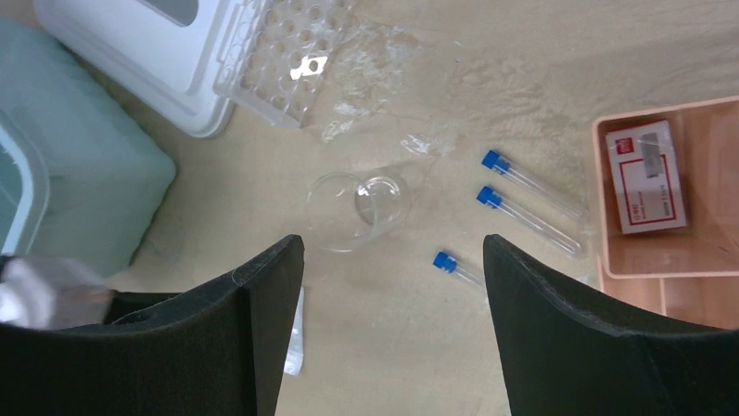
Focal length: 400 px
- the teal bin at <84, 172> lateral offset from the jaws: 249mm left
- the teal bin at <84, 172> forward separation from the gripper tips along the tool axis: 136mm
